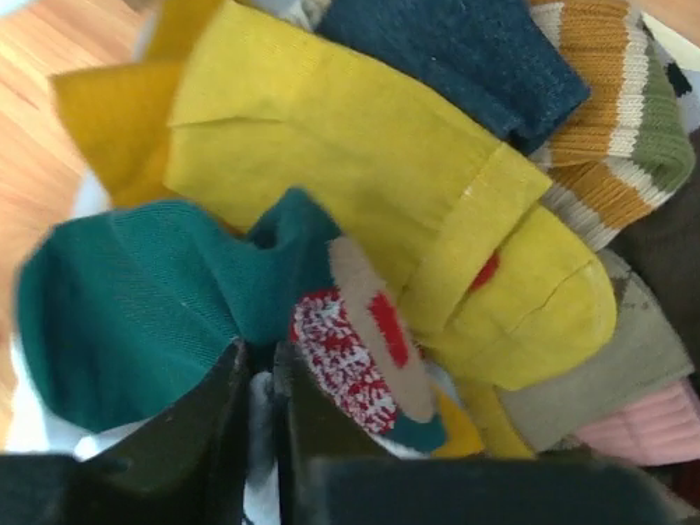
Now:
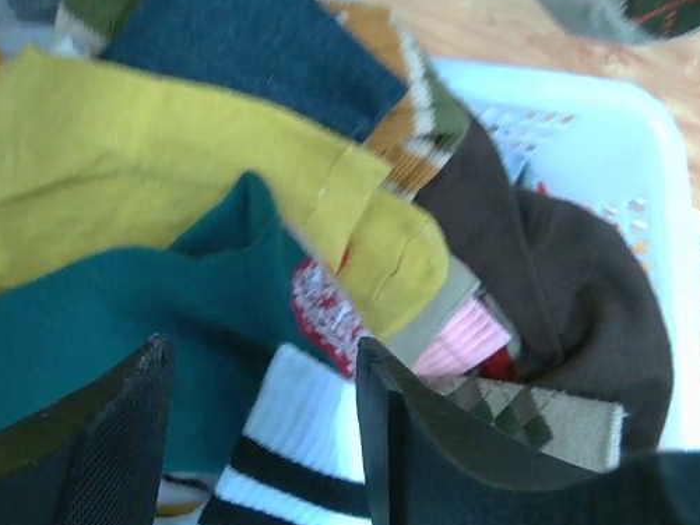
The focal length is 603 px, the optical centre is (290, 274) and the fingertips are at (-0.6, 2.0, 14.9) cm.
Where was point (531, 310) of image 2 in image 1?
out of view
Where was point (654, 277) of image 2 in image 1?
out of view
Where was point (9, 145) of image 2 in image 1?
[203, 78]
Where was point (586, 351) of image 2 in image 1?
out of view
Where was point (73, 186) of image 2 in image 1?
[244, 125]
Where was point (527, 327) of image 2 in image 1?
out of view
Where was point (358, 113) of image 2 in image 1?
[512, 110]
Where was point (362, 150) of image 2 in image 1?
[520, 156]
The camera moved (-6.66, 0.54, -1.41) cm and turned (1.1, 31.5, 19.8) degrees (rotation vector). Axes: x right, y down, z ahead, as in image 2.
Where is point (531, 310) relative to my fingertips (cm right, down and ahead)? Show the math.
Match in image 1: out of view, so can't triangulate
Depth by eye ≈ 25.5 cm
Right of the camera = (x - centre x) · depth / focal length = (531 - 290) · 25.5 / 603 = 10.2 cm
Down from the camera = (y - centre y) · depth / focal length = (310 - 274) · 25.5 / 603 = 1.5 cm
From the fingertips = (right, down, depth) - fingertips = (10.2, 1.5, 25.5) - (-0.6, 2.0, 14.9) = (10.8, -0.5, 10.6) cm
Is that point where the fingertips would close? no
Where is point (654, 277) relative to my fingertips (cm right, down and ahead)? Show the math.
Match in image 1: out of view, so can't triangulate
Depth by eye ≈ 28.6 cm
Right of the camera = (x - centre x) · depth / focal length = (654 - 290) · 28.6 / 603 = 17.3 cm
Down from the camera = (y - centre y) · depth / focal length = (277 - 274) · 28.6 / 603 = 0.1 cm
From the fingertips = (right, down, depth) - fingertips = (17.3, 0.1, 28.6) - (-0.6, 2.0, 14.9) = (17.9, -1.9, 13.7) cm
Is that point where the fingertips would close? no
